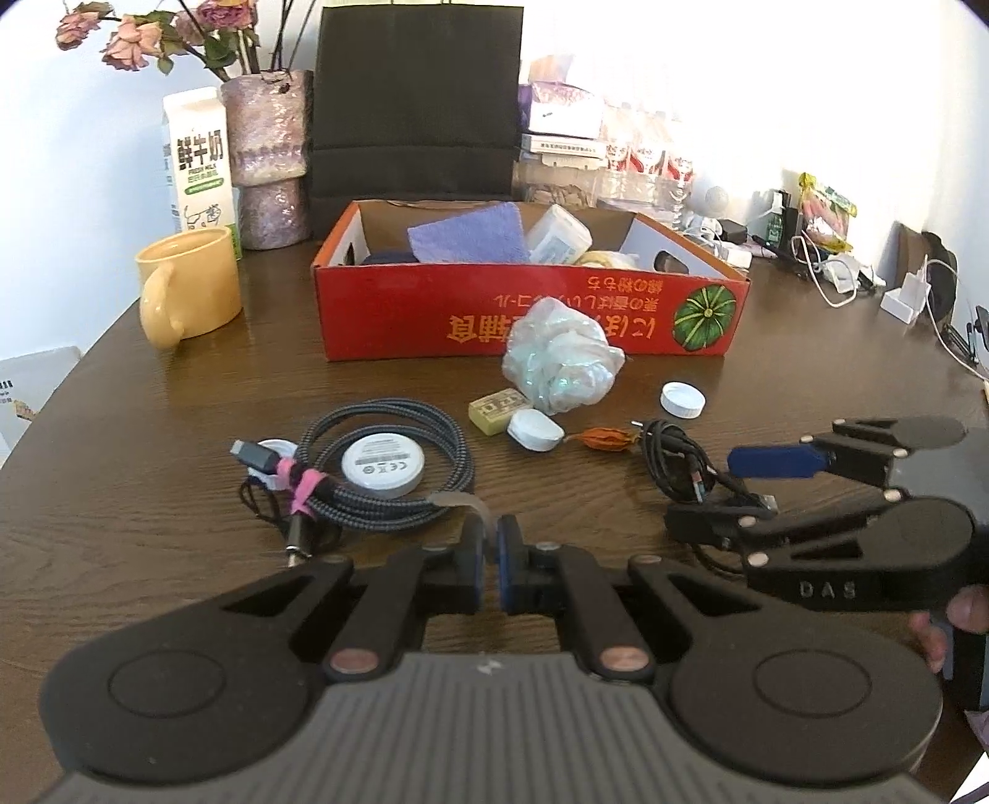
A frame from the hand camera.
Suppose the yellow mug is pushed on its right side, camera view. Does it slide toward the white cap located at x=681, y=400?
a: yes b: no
b
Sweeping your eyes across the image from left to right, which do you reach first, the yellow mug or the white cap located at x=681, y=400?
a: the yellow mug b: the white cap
a
